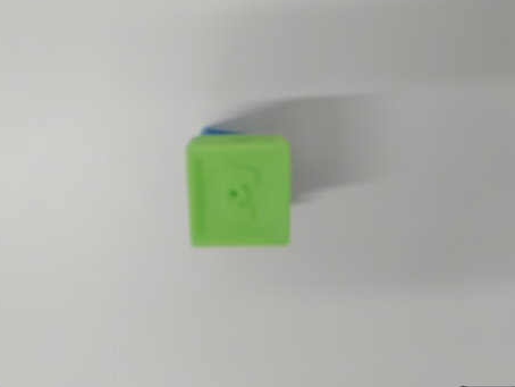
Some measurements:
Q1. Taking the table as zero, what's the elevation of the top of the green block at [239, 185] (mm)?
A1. 105mm

